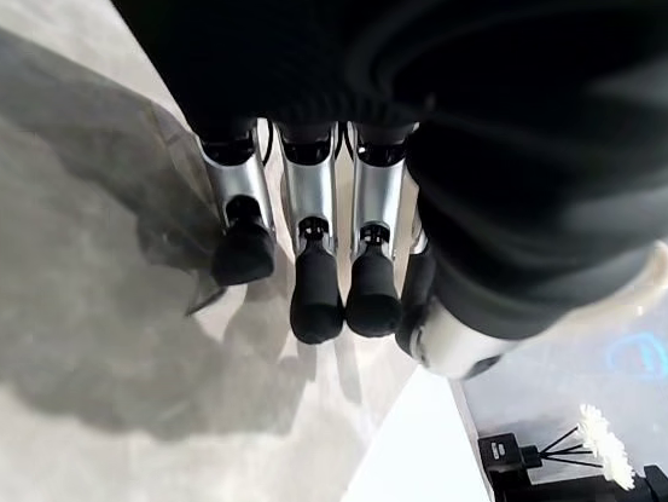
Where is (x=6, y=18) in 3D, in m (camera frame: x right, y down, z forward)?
(-0.076, -0.054, 0.097)

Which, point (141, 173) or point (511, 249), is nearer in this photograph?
point (511, 249)

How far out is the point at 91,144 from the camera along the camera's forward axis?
0.103 meters

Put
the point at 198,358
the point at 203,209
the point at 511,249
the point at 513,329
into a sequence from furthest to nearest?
the point at 203,209 > the point at 198,358 > the point at 513,329 > the point at 511,249

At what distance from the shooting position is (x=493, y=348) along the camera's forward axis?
0.315 feet

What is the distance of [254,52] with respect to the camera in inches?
2.63

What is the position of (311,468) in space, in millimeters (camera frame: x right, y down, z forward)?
(-8, 79, 132)

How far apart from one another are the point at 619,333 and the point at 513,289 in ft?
1.755

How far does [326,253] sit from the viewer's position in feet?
0.462

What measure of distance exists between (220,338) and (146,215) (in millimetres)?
41

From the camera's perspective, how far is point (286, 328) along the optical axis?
0.503 feet

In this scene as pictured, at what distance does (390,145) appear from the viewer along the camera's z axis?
0.383ft

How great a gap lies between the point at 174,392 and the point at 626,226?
0.100 meters

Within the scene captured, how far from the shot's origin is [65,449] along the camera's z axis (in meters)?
0.075

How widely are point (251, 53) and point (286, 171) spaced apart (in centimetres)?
6.1

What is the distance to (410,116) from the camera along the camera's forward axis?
69 mm

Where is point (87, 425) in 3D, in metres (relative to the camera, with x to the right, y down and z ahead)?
(-0.051, 0.037, 0.079)

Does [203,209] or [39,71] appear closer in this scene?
[39,71]

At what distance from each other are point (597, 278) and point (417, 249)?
0.212 ft

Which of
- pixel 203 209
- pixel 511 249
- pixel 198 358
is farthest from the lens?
pixel 203 209

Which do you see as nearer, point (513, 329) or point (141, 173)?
point (513, 329)

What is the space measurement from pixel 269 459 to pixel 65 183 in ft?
0.308

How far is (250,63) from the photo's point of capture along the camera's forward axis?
0.226 ft
